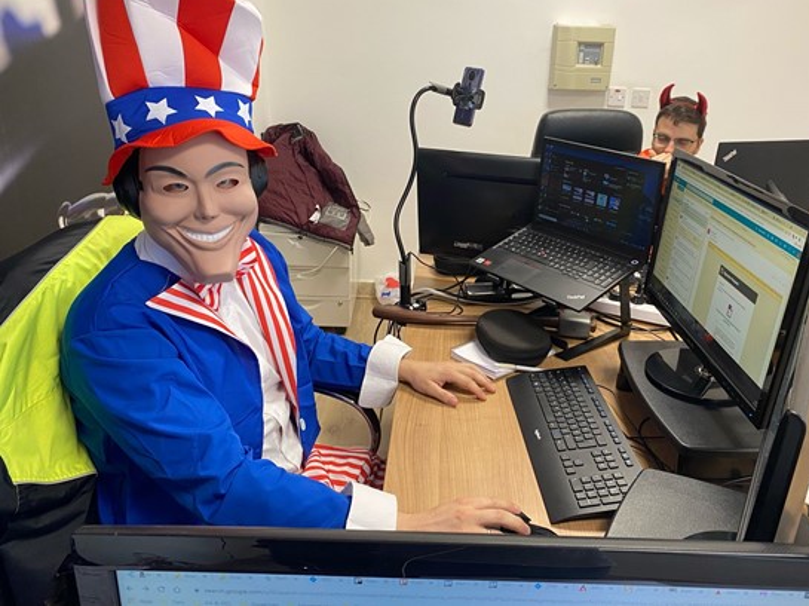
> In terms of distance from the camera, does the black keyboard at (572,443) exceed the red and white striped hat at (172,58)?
yes
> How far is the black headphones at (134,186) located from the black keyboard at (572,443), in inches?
about 31.7 inches
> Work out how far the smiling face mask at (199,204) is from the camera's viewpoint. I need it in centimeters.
about 130.7 centimeters
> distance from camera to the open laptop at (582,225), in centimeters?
about 193.6 centimeters
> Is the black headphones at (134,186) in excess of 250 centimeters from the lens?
no
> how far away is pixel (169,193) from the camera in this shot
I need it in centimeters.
about 130.0 centimeters
